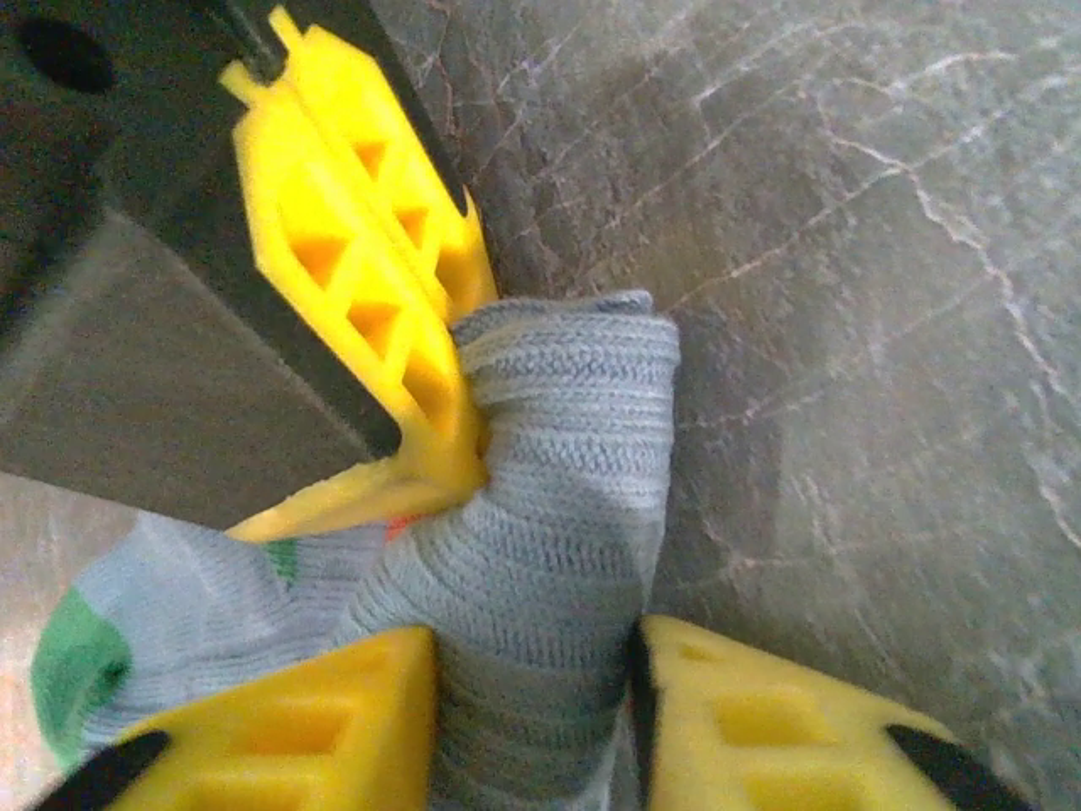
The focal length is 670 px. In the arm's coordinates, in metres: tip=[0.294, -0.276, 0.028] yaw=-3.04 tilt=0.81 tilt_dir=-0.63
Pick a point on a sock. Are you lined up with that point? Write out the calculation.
Sock: pixel (527, 578)
Going straight down, the gripper lands at: (540, 653)
Gap right in the picture ≈ 0.004 m
Gap up in the picture ≈ 0.012 m
Picture right, in the arm's axes = (cos(yaw), sin(yaw)) = (cos(-3.04), sin(-3.04)) = (-0.995, -0.101)
Picture up, in the arm's axes = (-sin(yaw), cos(yaw)) = (0.101, -0.995)
Move = gap right × picture right + gap up × picture up = 0.004 × (-0.995, -0.101) + 0.012 × (0.101, -0.995) = (-0.003, -0.012) m
Goal = tip + move = (0.294, -0.276) + (-0.003, -0.012) = (0.291, -0.288) m
Length of the move = √((-0.003)² + (-0.012)²) = 0.012 m
Lined up (within 0.02 m)? 0.012 < 0.02, so yes
